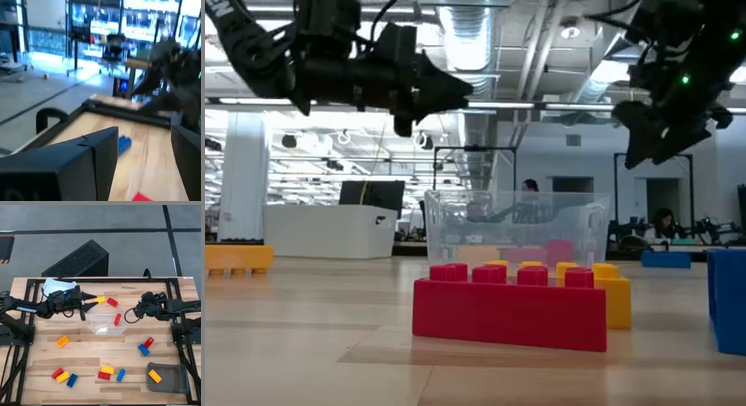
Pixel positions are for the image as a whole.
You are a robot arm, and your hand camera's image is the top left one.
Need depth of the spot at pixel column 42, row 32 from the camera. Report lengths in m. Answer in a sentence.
The distance between the lens and the spot at pixel column 42, row 32 is 4.85 meters.
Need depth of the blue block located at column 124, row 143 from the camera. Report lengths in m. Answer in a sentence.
The distance between the lens and the blue block located at column 124, row 143 is 0.46 meters.
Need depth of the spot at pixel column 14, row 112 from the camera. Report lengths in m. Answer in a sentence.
The distance between the lens and the spot at pixel column 14, row 112 is 2.47 meters.
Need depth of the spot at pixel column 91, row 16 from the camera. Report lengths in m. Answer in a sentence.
The distance between the lens and the spot at pixel column 91, row 16 is 4.38 meters.
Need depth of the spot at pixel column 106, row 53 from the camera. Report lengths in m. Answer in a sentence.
The distance between the lens and the spot at pixel column 106, row 53 is 4.14 meters.
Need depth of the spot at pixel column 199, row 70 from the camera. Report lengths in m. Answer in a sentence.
The distance between the lens and the spot at pixel column 199, row 70 is 0.31 meters.
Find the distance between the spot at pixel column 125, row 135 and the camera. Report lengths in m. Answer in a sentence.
Looking through the camera, the spot at pixel column 125, row 135 is about 0.52 meters away.
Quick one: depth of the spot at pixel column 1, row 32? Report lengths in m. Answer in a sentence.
Seen from the camera, the spot at pixel column 1, row 32 lies at a depth of 3.90 meters.
